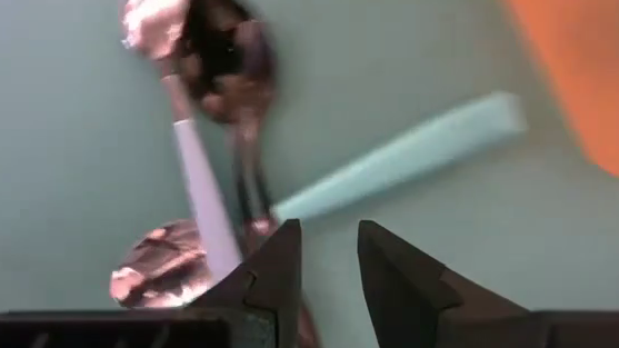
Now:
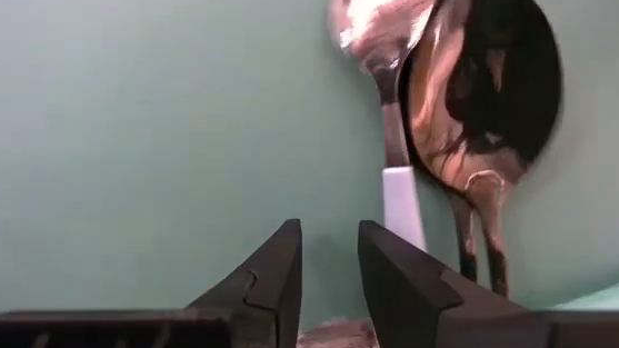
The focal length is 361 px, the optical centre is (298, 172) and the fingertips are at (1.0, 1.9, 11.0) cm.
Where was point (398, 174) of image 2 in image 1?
[184, 124]
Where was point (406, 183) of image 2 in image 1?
[193, 133]
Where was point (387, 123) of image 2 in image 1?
[173, 92]
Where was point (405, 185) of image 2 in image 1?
[192, 135]
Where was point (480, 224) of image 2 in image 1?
[248, 154]
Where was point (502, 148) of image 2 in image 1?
[248, 83]
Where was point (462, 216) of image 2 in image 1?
[236, 148]
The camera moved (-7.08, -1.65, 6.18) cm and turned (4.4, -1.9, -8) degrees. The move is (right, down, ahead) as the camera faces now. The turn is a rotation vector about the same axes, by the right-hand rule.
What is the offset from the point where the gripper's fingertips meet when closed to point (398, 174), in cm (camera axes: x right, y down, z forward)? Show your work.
In image 1: (184, 124)
Lens distortion: small
With the camera's turn undone = (184, 124) rotated by (-4.4, 1.9, 8) degrees = (204, 138)
Shift in x = 204 − 398 = -194 px
Pixels from centre = 204 − 298 = -94 px
Depth = (focal length × move right − pixels from centre × move ahead) ÷ shift = (361 × (-7.08) − (-94) × 6.18) ÷ (-194) = (-2555.88 − (-580.92)) ÷ (-194) = -1974.96 ÷ (-194) = 10.2 cm
Right of the camera = (x − centre x) × depth ÷ focal length = (398 − 298) × 10.2 ÷ 361 = 2.8 cm
Down from the camera = (y − centre y) × depth ÷ focal length = (174 − 172) × 10.2 ÷ 361 = 0.1 cm
From the fingertips = (right, down, depth) − fingertips = (2.8, 0.1, 10.2) − (1.0, 1.9, 11.0) = (1.8, -1.8, -0.8) cm
Between the fingers? no
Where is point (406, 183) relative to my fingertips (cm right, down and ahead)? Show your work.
In image 1: (193, 133)
Lens distortion: small
With the camera's turn undone = (193, 133) rotated by (-4.4, 1.9, 8) degrees = (211, 148)
Shift in x = 211 − 406 = -195 px
Pixels from centre = 211 − 298 = -87 px
Depth = (focal length × move right − pixels from centre × move ahead) ÷ shift = (361 × (-7.08) − (-87) × 6.18) ÷ (-195) = (-2555.88 − (-537.66)) ÷ (-195) = -2018.22 ÷ (-195) = 10.3 cm
Right of the camera = (x − centre x) × depth ÷ focal length = (406 − 298) × 10.3 ÷ 361 = 3.1 cm
Down from the camera = (y − centre y) × depth ÷ focal length = (183 − 172) × 10.3 ÷ 361 = 0.3 cm
From the fingertips = (right, down, depth) − fingertips = (3.1, 0.3, 10.3) − (1.0, 1.9, 11.0) = (2.1, -1.6, -0.7) cm
Between the fingers? maybe
